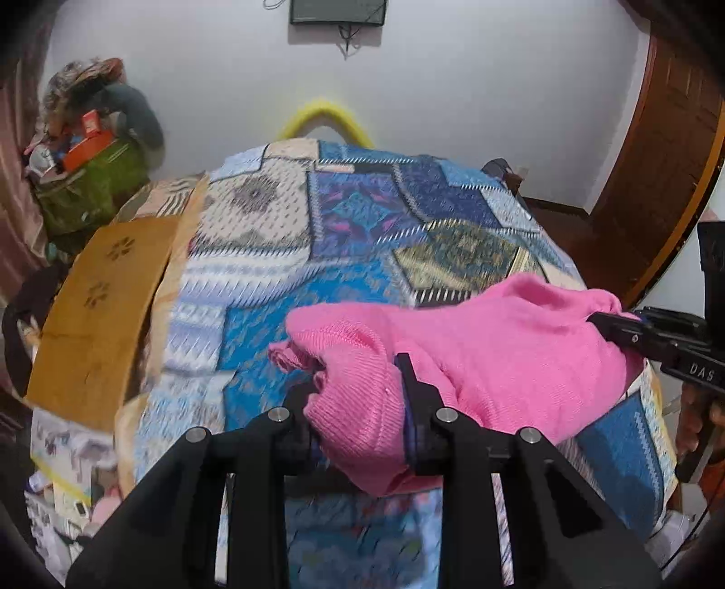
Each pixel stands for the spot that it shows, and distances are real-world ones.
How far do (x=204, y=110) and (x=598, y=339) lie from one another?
154.0 cm

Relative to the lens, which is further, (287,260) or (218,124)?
(218,124)

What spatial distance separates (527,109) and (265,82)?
1412 mm

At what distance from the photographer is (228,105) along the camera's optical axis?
983mm

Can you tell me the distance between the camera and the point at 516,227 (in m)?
0.550

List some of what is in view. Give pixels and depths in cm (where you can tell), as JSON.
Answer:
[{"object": "small pink knit garment", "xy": [490, 344]}, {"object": "patchwork bed cover", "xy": [362, 217], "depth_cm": 49.5}, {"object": "green bag", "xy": [86, 190]}, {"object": "brown mat", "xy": [104, 308]}, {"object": "wooden door", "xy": [656, 181]}, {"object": "yellow hoop", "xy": [324, 118]}]

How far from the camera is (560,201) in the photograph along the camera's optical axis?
169.8 cm

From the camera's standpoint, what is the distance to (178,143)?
1.051 metres

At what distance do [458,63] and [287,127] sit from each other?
2.973 feet

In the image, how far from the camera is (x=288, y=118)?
1.110 m

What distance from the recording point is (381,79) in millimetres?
1015

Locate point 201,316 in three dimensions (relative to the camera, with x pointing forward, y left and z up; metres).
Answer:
(0.347, 0.230, -0.034)

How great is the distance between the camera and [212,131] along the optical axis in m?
1.061

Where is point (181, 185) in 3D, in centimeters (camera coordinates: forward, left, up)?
(67.8, 56.4, 32.9)

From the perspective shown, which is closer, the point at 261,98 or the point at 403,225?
the point at 403,225

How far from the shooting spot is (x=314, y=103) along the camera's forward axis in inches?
42.39

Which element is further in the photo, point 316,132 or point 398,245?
point 316,132

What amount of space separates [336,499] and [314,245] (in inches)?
15.02
